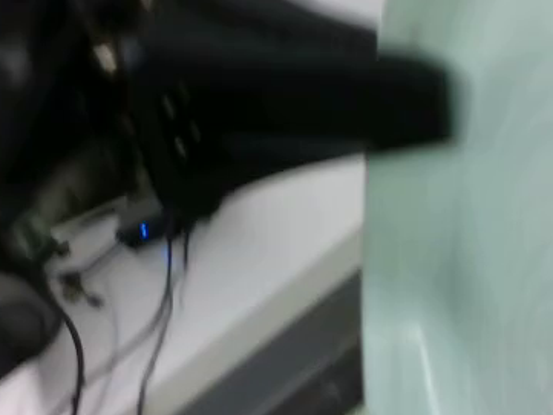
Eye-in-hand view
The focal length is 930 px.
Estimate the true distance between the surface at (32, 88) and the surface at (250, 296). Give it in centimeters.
50.2

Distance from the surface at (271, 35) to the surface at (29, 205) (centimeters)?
7.1

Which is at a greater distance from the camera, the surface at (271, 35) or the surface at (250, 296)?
surface at (250, 296)

